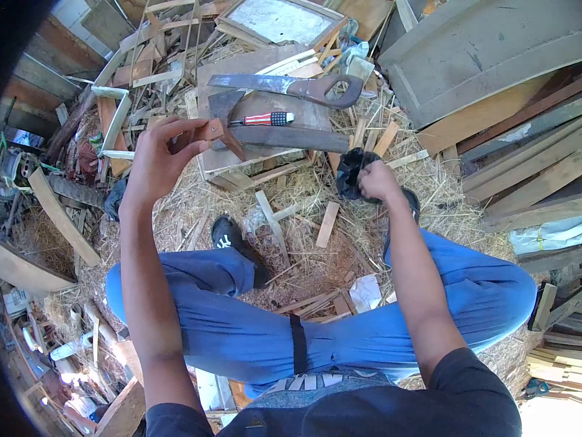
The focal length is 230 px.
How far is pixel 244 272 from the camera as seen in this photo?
599 mm

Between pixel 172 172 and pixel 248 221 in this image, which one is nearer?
pixel 172 172

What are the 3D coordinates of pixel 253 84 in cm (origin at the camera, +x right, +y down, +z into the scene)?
(-9.3, -30.0, 43.7)

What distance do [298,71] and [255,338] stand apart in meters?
0.55

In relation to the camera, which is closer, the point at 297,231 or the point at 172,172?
the point at 172,172

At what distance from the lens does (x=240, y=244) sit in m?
0.71

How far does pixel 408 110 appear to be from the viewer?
0.68 m

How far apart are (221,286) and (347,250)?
41.8 centimetres

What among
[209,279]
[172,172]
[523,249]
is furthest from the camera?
[523,249]

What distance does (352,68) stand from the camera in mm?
685

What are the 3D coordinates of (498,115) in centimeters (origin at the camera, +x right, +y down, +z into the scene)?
(62.7, -33.8, 41.1)

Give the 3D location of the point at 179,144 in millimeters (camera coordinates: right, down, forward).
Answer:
(-170, -109, 294)

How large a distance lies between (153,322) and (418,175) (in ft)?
2.74

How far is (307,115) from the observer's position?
445 mm

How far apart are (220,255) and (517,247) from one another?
119.4 cm

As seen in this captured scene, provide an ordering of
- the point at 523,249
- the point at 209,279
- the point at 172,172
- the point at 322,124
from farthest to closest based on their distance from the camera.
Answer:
1. the point at 523,249
2. the point at 209,279
3. the point at 322,124
4. the point at 172,172

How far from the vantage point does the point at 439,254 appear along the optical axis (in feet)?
1.50

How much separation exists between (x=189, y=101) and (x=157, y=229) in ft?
1.73

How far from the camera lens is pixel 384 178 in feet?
1.41

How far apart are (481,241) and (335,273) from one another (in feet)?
2.04

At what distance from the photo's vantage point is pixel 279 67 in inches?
17.09

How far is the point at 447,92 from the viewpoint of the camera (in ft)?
1.67

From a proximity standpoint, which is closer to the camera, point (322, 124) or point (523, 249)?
point (322, 124)
